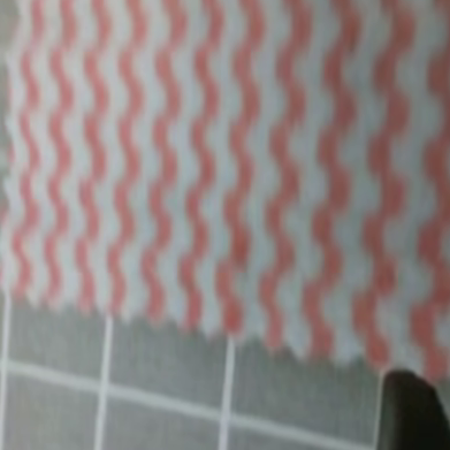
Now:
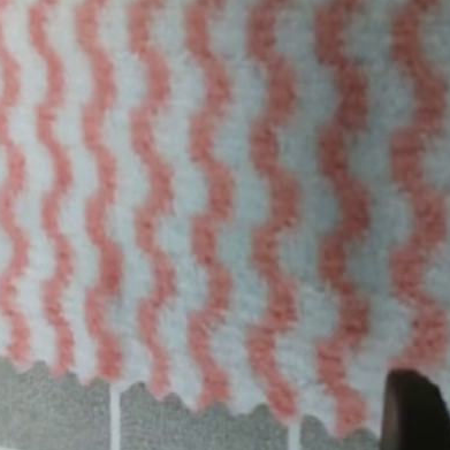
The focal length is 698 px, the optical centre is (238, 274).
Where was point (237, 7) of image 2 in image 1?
[365, 50]
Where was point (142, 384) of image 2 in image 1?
[257, 338]
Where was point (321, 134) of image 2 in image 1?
[424, 146]
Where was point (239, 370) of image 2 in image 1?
[343, 327]
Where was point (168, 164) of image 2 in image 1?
[297, 165]
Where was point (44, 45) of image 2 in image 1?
[205, 71]
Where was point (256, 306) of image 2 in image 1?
[361, 278]
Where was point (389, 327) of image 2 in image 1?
out of view
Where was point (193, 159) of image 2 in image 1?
[319, 162]
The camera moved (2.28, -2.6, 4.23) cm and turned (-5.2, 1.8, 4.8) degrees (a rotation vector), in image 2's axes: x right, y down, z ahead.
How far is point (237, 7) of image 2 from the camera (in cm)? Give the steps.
Match in image 1: (365, 50)
Lens distortion: small
With the camera's turn undone = (365, 50) rotated by (5.2, -1.8, -4.8) degrees = (324, -30)
Shift in x = 324 - 237 = 87 px
Pixels from centre = 324 - 238 = 86 px
Depth = (focal length · move right - pixels from centre · move ahead) / shift = (698 · 2.28 - 86 · 4.23) / 87 = (1591.44 - 363.78) / 87 = 1227.66 / 87 = 14.1 cm
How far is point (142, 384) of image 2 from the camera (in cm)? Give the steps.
Match in image 1: (257, 338)
Lens distortion: small
With the camera's turn undone = (257, 338) rotated by (5.2, -1.8, -4.8) degrees = (238, 274)
Shift in y = 274 - 384 = -110 px
Pixels from centre = 274 - 274 = 0 px
Depth = (focal length · move down - pixels from centre · move ahead) / shift = (698 · (-2.6) - 0 · 4.23) / (-110) = (-1814.8 - 0) / (-110) = -1814.8 / (-110) = 16.5 cm
